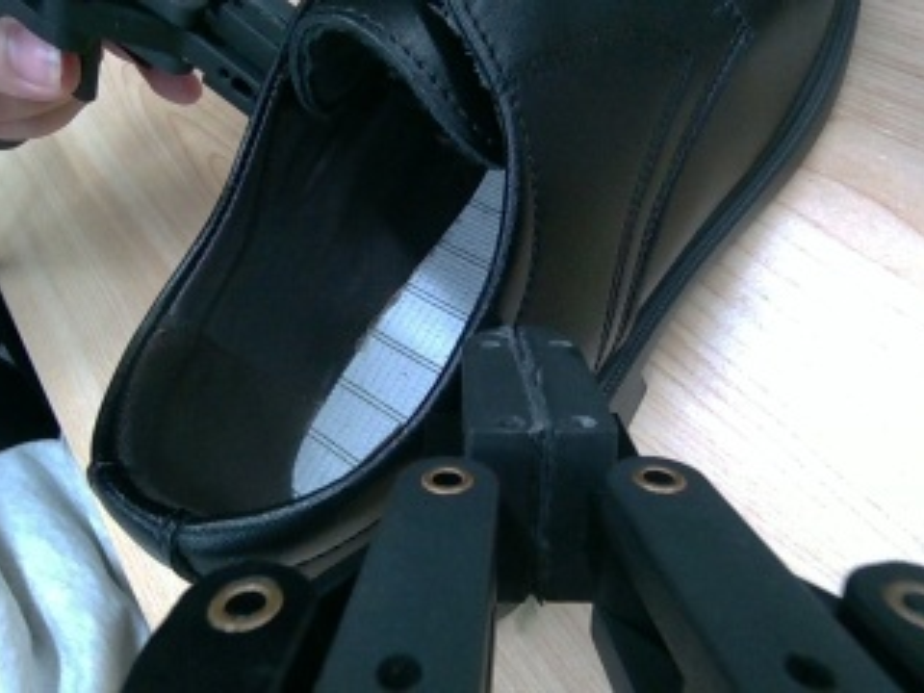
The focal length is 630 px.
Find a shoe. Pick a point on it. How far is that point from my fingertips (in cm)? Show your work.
Where the fingertips would meet: pixel (513, 382), depth ~ 11.2 cm
Shoe: pixel (327, 307), depth ~ 18.2 cm
Forward = object depth - fingertip depth = 18.2 - 11.2 = 7.0 cm
Right of the fingertips ~ -4.8 cm
Down from the fingertips ~ -1.8 cm
Distance = sqrt(forward**2 + right**2 + down**2) = sqrt(7.0**2 + (-4.8)**2 + (-1.8)**2) = 8.7 cm
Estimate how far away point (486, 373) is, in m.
0.09
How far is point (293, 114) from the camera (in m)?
0.15
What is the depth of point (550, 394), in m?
0.09
